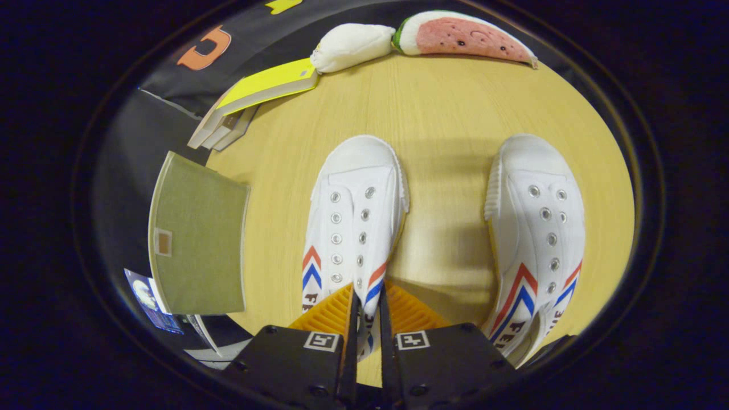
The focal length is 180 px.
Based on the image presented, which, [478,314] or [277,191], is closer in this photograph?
[478,314]

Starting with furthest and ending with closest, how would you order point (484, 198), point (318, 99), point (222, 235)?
point (318, 99) → point (222, 235) → point (484, 198)

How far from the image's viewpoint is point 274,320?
0.194 m

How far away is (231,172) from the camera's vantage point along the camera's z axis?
332 mm

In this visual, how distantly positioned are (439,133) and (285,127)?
10.84 inches

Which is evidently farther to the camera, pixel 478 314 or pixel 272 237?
pixel 272 237

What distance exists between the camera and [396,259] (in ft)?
0.508

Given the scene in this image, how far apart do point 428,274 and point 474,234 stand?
0.175 ft

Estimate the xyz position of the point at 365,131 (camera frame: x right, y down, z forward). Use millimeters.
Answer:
(-6, -112, 211)

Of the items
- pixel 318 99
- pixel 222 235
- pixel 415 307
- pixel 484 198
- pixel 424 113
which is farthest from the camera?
pixel 318 99

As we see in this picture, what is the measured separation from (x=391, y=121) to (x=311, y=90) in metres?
0.249

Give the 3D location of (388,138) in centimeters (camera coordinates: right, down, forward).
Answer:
(2.1, -9.2, 19.3)

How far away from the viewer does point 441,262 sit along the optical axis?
138 mm

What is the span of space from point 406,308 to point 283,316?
0.196 m

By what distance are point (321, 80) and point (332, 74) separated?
0.029 m

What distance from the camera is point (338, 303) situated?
0.107 metres

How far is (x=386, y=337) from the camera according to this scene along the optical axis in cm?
6.6

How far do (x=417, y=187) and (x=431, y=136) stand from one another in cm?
6.8

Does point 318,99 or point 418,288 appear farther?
point 318,99

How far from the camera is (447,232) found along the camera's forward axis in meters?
0.143

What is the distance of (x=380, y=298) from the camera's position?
4.40 inches

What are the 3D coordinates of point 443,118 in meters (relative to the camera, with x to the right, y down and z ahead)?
(0.084, -0.119, 0.172)

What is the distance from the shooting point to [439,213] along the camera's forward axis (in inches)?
5.90
